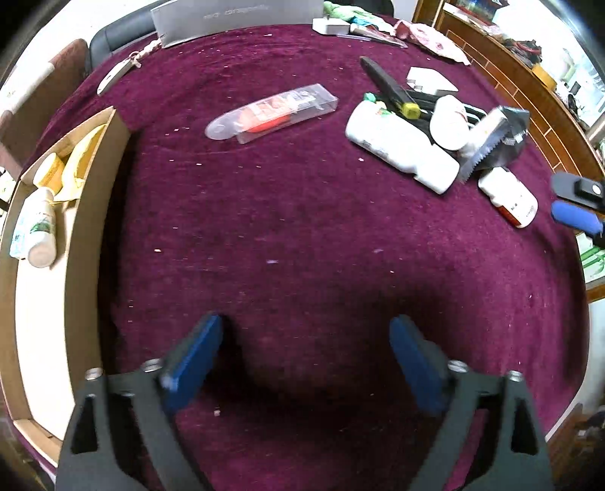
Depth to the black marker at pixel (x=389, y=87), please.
15.5 cm
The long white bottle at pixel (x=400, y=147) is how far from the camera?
13.5 cm
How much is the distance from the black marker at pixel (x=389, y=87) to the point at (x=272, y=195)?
14.8 cm
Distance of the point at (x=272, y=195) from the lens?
14.2 cm
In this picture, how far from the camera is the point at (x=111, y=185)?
13.5 cm
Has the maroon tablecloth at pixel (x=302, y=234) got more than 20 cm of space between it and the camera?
nope
